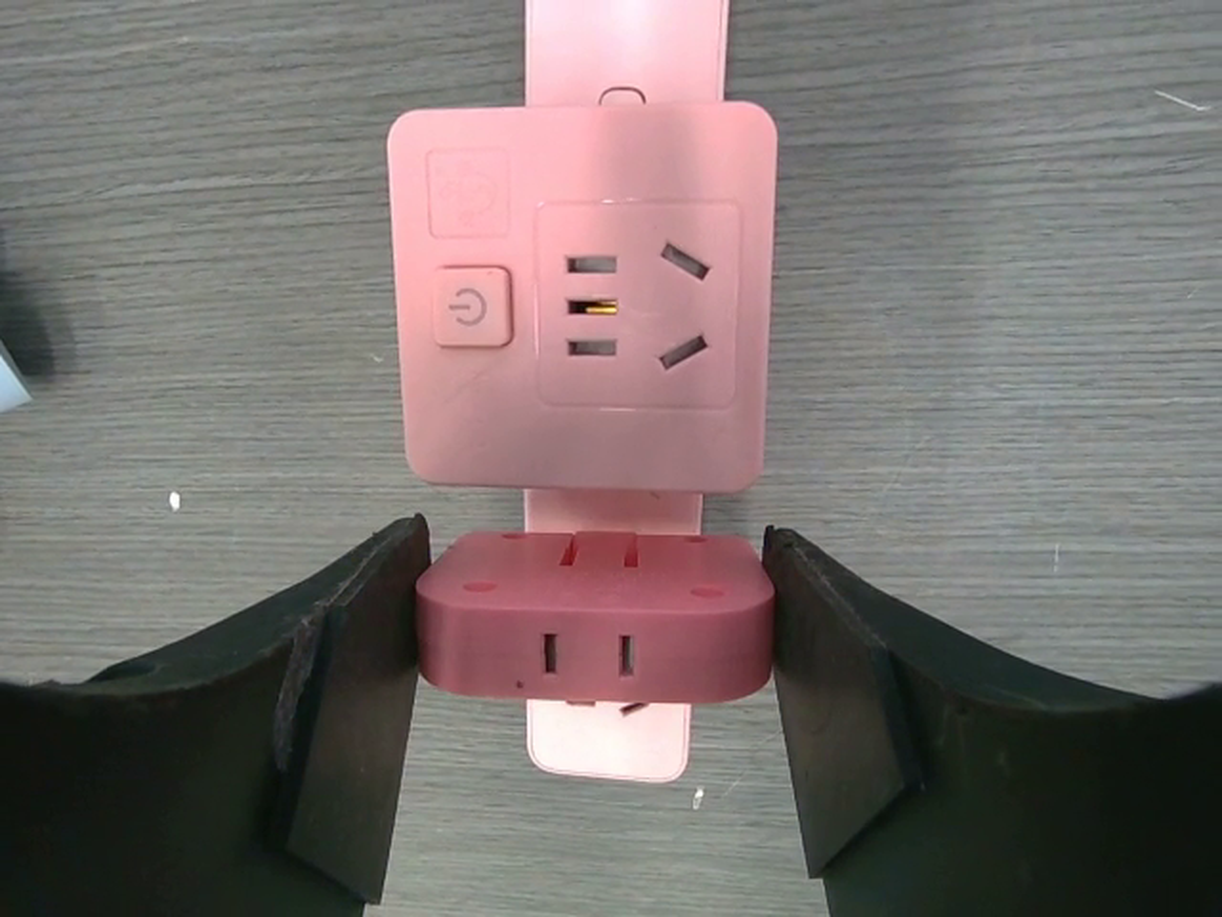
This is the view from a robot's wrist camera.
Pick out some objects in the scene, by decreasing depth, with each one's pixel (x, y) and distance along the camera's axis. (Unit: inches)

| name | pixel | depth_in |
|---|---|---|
| white plastic object | [14, 392] | 8.0 |
| pink square power socket | [585, 293] | 4.6 |
| long pink power strip | [583, 270] | 4.6 |

